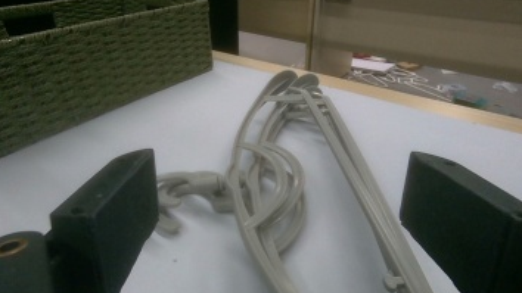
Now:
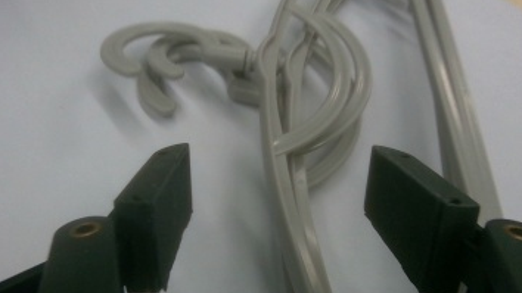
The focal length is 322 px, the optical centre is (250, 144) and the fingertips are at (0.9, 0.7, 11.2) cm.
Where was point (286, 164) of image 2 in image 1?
[256, 235]
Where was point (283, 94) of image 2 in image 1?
[249, 198]
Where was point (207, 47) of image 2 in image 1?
[192, 181]
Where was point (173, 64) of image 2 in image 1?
[172, 198]
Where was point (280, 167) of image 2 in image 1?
[252, 237]
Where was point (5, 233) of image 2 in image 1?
out of view
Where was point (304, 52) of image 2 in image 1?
[257, 169]
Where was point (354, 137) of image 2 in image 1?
[303, 217]
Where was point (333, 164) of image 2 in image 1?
[291, 234]
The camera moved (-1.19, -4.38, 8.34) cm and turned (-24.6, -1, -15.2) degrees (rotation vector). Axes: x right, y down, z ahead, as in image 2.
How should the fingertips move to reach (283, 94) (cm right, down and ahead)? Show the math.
In image 1: (249, 198)
Lens distortion: small
With the camera's turn undone = (249, 198) rotated by (24.6, 1, 15.2) degrees = (259, 57)
Disparity in y = 57 - 94 = -37 px
Pixels from centre = 57 - 144 = -87 px
Depth = (focal length * move down - pixels from centre * move ahead) / disparity = (322 * (-4.38) - (-87) * 8.34) / (-37) = (-1410.36 - (-725.58)) / (-37) = -684.78 / (-37) = 18.5 cm
Right of the camera = (x - centre x) * depth / focal length = (283 - 250) * 18.5 / 322 = 1.9 cm
Down from the camera = (y - centre y) * depth / focal length = (94 - 144) * 18.5 / 322 = -2.9 cm
Offset = (right, down, depth) - fingertips = (1.9, -2.9, 18.5) - (0.9, 0.7, 11.2) = (1.0, -3.6, 7.3) cm
Is that point where the fingertips would close? no
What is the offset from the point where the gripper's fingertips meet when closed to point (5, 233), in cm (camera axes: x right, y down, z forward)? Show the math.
In image 1: out of view, so can't triangulate
Depth: about 14.1 cm
Right of the camera: about -10.9 cm
Down from the camera: about 4.0 cm
Offset = (right, down, depth) - fingertips = (-10.9, 4.0, 14.1) - (0.9, 0.7, 11.2) = (-11.8, 3.3, 2.9) cm
Is that point where the fingertips would close? no
